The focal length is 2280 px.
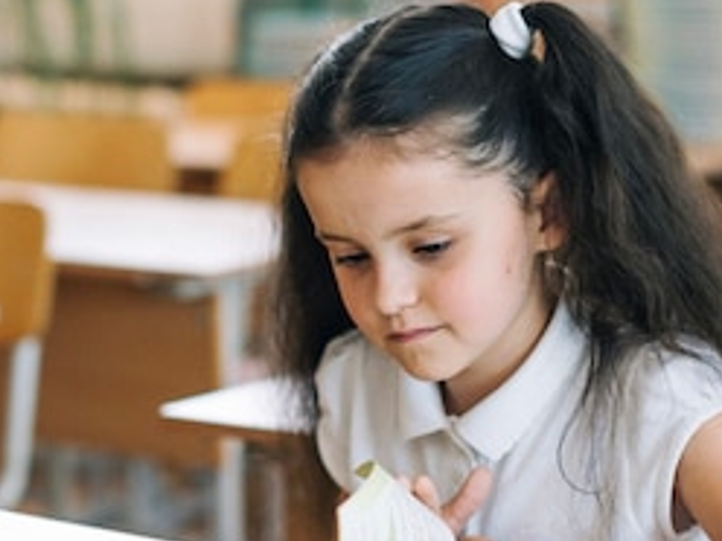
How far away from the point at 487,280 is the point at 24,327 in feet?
5.46

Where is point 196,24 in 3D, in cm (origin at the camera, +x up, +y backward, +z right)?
(60, -558, -40)

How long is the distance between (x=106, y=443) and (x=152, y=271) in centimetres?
45

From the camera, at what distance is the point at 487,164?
1.63 meters

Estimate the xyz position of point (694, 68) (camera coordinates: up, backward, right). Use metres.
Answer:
(0.39, -4.42, 0.64)

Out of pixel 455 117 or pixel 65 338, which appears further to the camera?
pixel 65 338

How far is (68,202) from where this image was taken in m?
3.92

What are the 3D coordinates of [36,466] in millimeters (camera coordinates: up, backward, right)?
(-397, -4587, -656)

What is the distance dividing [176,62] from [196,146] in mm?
1091

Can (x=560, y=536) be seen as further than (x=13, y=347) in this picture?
No

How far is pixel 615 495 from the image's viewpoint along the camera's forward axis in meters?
1.64

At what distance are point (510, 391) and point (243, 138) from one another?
2560 mm

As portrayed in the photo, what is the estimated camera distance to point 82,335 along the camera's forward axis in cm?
353

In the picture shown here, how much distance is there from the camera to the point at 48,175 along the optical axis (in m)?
4.33

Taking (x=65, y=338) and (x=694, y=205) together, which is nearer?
(x=694, y=205)

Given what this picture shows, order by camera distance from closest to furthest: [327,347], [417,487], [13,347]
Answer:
[417,487]
[327,347]
[13,347]

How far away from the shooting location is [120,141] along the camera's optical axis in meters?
4.23

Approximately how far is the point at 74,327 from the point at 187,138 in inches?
49.4

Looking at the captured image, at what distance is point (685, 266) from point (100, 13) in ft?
13.1

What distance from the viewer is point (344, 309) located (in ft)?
5.98

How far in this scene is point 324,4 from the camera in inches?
205

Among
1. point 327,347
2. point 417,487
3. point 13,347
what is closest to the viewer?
point 417,487

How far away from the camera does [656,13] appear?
443 centimetres
